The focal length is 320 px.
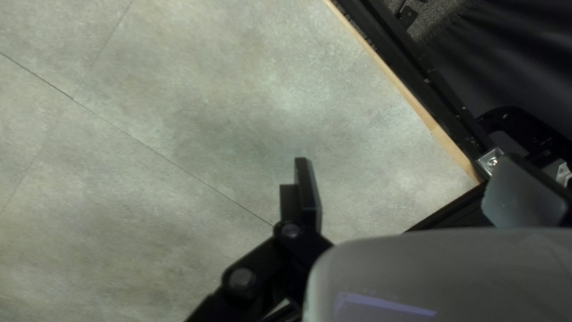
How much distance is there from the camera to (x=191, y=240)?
0.318 m

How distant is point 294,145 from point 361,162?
59mm

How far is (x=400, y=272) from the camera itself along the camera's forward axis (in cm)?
7.3

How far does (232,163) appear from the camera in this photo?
0.873 ft

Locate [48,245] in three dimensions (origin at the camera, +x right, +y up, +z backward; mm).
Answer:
(-234, -82, -319)

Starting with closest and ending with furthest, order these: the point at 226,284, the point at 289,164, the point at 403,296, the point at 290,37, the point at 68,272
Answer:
1. the point at 403,296
2. the point at 226,284
3. the point at 290,37
4. the point at 289,164
5. the point at 68,272

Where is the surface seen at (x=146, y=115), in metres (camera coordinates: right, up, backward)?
(-0.102, 0.036, -0.240)

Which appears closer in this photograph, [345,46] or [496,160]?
[345,46]

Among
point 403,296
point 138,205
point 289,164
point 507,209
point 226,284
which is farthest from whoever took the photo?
point 138,205

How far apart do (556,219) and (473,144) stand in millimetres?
168

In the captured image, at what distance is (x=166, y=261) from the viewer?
1.101 ft

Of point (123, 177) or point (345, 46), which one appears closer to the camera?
point (345, 46)

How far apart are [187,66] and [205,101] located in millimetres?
27

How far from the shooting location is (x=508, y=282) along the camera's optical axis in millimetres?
69

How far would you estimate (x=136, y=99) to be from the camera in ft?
0.762

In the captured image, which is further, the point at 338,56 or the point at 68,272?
the point at 68,272

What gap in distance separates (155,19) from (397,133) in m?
0.189

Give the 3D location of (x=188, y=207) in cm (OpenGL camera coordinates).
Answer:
(-8.7, -4.1, -29.4)

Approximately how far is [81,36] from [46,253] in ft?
0.776

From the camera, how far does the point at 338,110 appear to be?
0.790 feet

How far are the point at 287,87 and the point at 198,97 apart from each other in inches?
2.53

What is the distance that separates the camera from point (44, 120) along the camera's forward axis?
24.0cm

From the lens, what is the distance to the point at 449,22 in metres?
1.050
